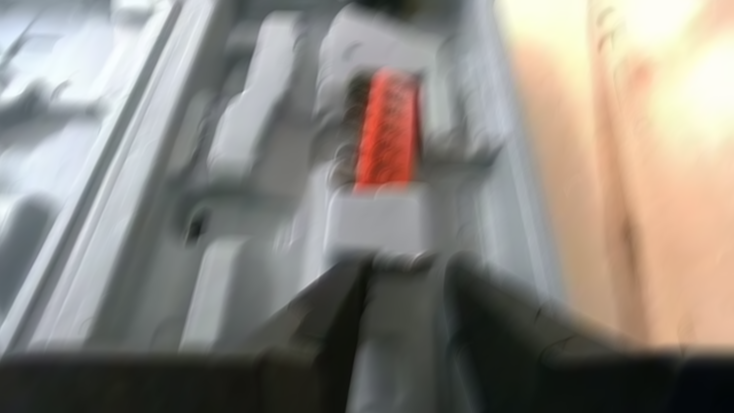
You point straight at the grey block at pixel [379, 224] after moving 7 mm left and 12 mm up.
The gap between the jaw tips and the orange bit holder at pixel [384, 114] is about 57 mm.
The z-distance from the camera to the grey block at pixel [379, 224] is 114 mm.
